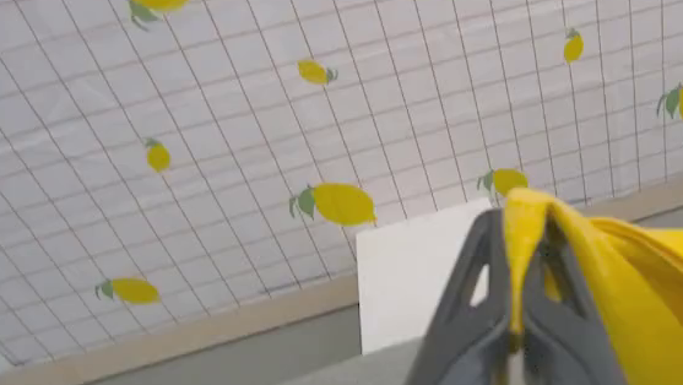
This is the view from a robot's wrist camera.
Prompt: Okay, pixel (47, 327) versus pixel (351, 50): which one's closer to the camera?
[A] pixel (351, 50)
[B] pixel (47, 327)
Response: A

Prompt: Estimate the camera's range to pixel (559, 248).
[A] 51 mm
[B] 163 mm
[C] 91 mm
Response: C

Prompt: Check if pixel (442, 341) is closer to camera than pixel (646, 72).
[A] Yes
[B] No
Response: A

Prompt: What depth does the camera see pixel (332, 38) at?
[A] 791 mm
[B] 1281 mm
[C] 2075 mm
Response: A

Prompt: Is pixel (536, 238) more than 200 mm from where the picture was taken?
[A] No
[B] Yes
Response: A

